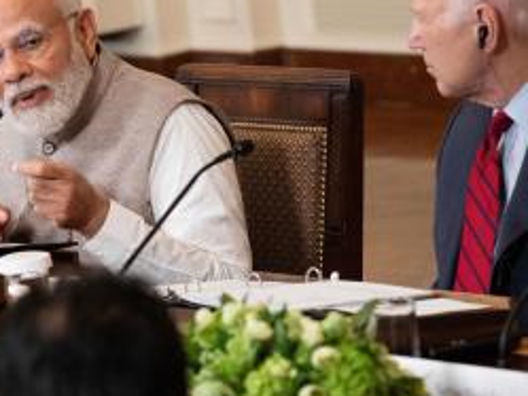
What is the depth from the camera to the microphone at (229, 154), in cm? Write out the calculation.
Edges: (119, 269), (252, 141)
True span across the line of sight ≈ 28.8 cm
Apparent span = √((252 − 119)² + (269 − 141)²) = 185 px
Focal length ≈ 3190 px
Distance = focal length × true span ÷ apparent span = 3190 × 28.8 ÷ 185 = 496.6 cm
